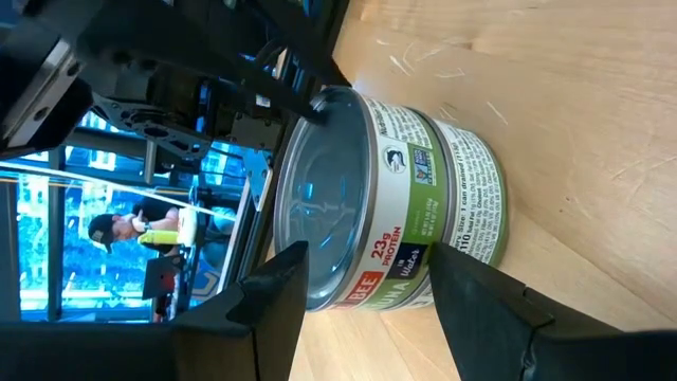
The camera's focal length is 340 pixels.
[request] Is the spot at pixel (x=509, y=204) nearer to the camera than the can at (x=391, y=191), or the other way round?
(A) the spot at pixel (x=509, y=204) (B) the can at (x=391, y=191)
[reply] (B)
[request] Answer this for the image: the spot at pixel (x=308, y=131) closer to the camera than the spot at pixel (x=135, y=234)?
(A) No (B) Yes
[reply] (B)
[request] Out of the spot at pixel (x=619, y=326) and the spot at pixel (x=20, y=234), which is closer in?
(A) the spot at pixel (x=619, y=326) (B) the spot at pixel (x=20, y=234)
[reply] (A)
